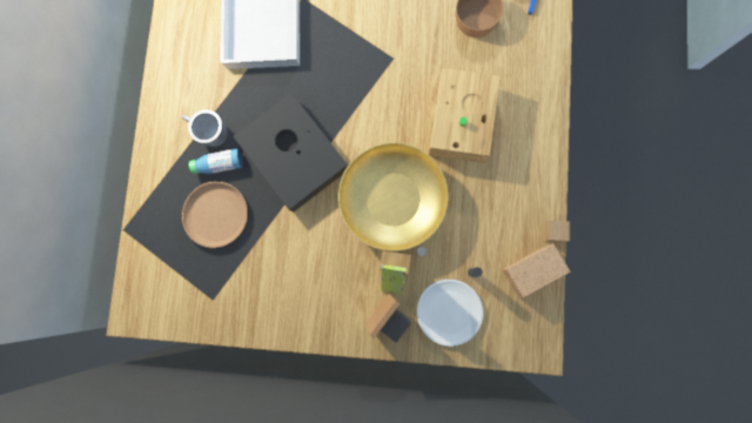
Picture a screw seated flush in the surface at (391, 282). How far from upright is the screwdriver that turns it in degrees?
73
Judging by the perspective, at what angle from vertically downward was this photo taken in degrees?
8
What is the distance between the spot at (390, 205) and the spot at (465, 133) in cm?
23
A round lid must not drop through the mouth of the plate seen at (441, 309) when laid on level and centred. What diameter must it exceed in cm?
13
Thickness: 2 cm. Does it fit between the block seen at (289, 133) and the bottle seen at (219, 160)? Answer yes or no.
no
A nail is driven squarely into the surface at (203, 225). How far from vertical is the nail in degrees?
0
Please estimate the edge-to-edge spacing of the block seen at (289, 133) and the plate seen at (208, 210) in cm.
7
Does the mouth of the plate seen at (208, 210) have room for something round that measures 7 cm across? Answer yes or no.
yes
